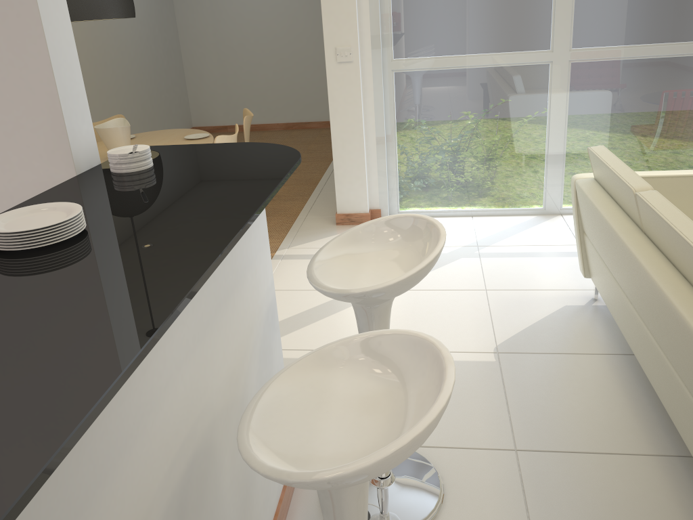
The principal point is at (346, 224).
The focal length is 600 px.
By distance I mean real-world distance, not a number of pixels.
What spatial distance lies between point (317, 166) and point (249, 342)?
5140mm

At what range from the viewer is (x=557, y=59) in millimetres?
4394

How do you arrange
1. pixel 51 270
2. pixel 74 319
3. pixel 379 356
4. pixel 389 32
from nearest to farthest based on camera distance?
pixel 74 319 < pixel 51 270 < pixel 379 356 < pixel 389 32

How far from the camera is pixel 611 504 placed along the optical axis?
207 centimetres

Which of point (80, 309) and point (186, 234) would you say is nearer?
point (80, 309)

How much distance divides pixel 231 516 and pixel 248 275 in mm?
651

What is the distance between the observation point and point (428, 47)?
4496 millimetres

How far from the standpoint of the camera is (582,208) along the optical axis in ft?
10.2

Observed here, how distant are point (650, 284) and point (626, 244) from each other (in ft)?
0.95

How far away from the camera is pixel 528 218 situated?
4763 millimetres

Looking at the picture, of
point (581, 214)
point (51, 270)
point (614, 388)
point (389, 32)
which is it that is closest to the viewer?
point (51, 270)

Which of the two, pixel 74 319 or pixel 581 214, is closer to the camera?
pixel 74 319

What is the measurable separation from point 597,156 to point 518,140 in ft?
5.83

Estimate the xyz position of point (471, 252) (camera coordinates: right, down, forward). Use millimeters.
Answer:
(877, 194, 4206)

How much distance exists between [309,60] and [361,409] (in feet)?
25.9

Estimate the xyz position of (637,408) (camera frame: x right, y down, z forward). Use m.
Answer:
(1.23, 0.78, 2.53)

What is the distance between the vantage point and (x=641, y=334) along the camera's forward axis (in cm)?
239

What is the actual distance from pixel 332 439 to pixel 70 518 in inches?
18.6

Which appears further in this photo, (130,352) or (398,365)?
(398,365)

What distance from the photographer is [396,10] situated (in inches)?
175

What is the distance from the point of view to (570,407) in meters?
2.57

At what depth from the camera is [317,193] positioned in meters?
5.80

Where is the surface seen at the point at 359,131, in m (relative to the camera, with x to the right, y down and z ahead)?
(0.10, -0.72, 4.62)
